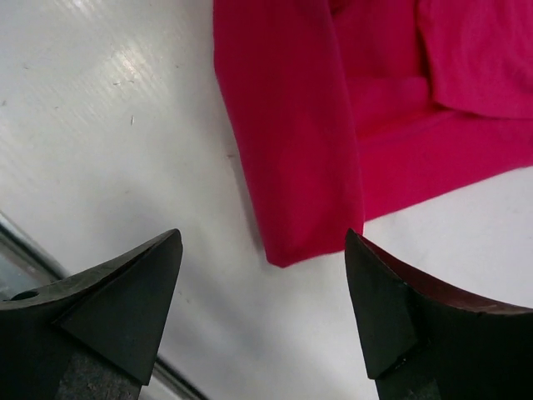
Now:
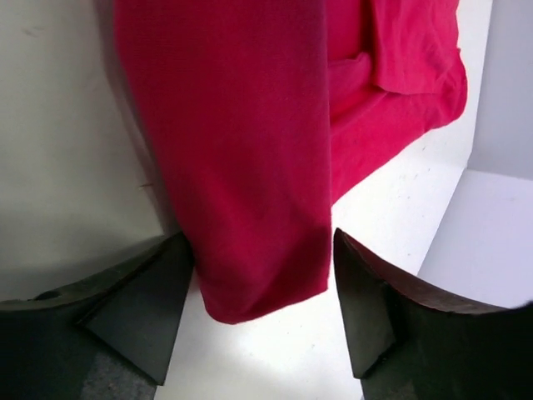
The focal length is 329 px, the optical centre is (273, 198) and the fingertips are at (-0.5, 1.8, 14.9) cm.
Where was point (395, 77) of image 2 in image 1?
[463, 97]
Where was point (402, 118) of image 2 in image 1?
[492, 142]
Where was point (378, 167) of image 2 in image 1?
[461, 186]
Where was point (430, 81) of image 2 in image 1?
[528, 106]
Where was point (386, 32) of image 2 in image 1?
[444, 59]
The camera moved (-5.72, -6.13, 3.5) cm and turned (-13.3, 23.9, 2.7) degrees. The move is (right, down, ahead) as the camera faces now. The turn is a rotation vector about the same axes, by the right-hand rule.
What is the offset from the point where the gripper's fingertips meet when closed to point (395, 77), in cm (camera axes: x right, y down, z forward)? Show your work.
In image 1: (463, 97)
Lens distortion: small
With the camera's turn undone = (463, 97) rotated by (13.3, -23.9, -2.7) degrees = (311, 20)
Parallax in x = 311 - 395 = -84 px
Pixels from centre = 311 - 273 = 38 px
Depth = (focal length × move right - pixels from centre × move ahead) / parallax = (329 × (-5.72) - 38 × 3.5) / (-84) = (-1881.88 - 133) / (-84) = -2014.88 / (-84) = 24.0 cm
Right of the camera = (x - centre x) × depth / focal length = (395 - 273) × 24.0 / 329 = 8.9 cm
Down from the camera = (y - centre y) × depth / focal length = (77 - 198) × 24.0 / 329 = -8.8 cm
Offset = (right, down, depth) - fingertips = (8.9, -8.8, 24.0) - (-0.5, 1.8, 14.9) = (9.4, -10.6, 9.1) cm
Between the fingers? no
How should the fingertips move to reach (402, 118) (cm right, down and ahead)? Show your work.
In image 1: (492, 142)
Lens distortion: small
With the camera's turn undone = (492, 142) rotated by (13.3, -23.9, -2.7) degrees = (333, 68)
Parallax in x = 333 - 402 = -69 px
Pixels from centre = 333 - 273 = 60 px
Depth = (focal length × move right - pixels from centre × move ahead) / parallax = (329 × (-5.72) - 60 × 3.5) / (-69) = (-1881.88 - 210) / (-69) = -2091.88 / (-69) = 30.3 cm
Right of the camera = (x - centre x) × depth / focal length = (402 - 273) × 30.3 / 329 = 11.9 cm
Down from the camera = (y - centre y) × depth / focal length = (118 - 198) × 30.3 / 329 = -7.4 cm
Offset = (right, down, depth) - fingertips = (11.9, -7.4, 30.3) - (-0.5, 1.8, 14.9) = (12.4, -9.2, 15.4) cm
Between the fingers? no
